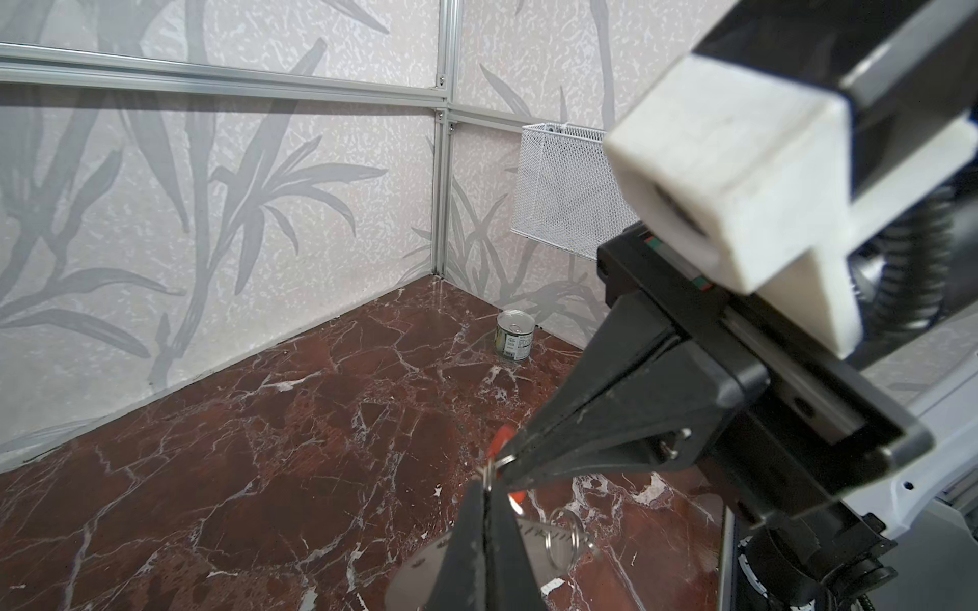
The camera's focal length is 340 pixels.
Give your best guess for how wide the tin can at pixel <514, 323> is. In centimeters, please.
about 6.8 centimeters
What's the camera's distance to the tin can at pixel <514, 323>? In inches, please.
about 25.6 inches
